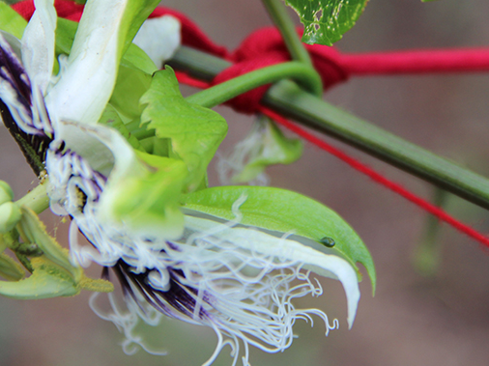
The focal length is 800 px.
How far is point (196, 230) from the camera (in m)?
0.107
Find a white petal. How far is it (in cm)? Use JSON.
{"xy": [45, 0], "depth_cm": 10.3}
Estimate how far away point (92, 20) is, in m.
0.104
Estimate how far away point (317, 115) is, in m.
0.147
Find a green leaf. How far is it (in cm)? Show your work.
Position in the image: (285, 217)
Endpoints: (192, 192), (368, 250)
Size in pixels = sqrt((368 - 192)**2 + (250 - 192)**2) = 185 px
True size ~ 2.5 cm
Distance from the camera = focal length * true size / size in pixels = 800 * 2.5 / 185 = 10.8 cm
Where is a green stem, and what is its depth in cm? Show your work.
Position in the image: (257, 81)
Endpoints: (186, 98), (316, 71)
Size in pixels = sqrt((316 - 186)**2 + (98 - 71)**2) = 133 px
True size ~ 2.2 cm
Distance from the camera = focal length * true size / size in pixels = 800 * 2.2 / 133 = 13.2 cm
